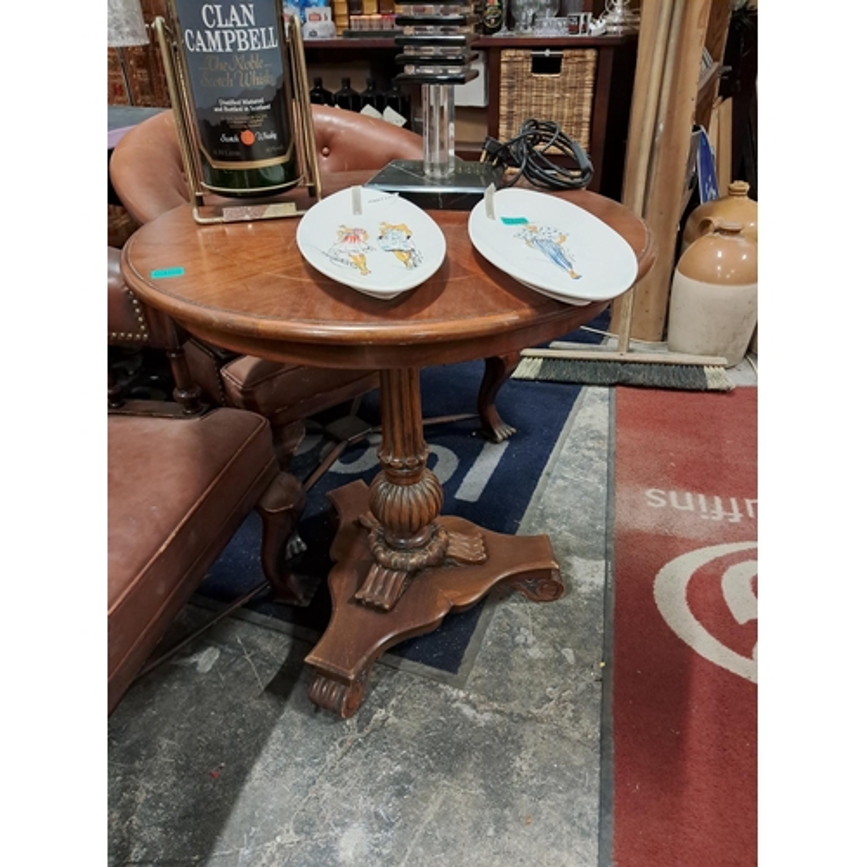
Input: I'd like the distance from the camera to the carved wooden foot located at (418, 595). (Unit: meters) A rough figure will do.
Output: 1.7
Input: I'd like the distance from the camera to the white ceramic plate located at (554, 247). (Unit: meters) A rough figure will do.
Output: 1.3
Input: I'd like the distance from the camera to the stoneware jug located at (715, 295). (Unit: meters) A rough figure will do.
Output: 2.4
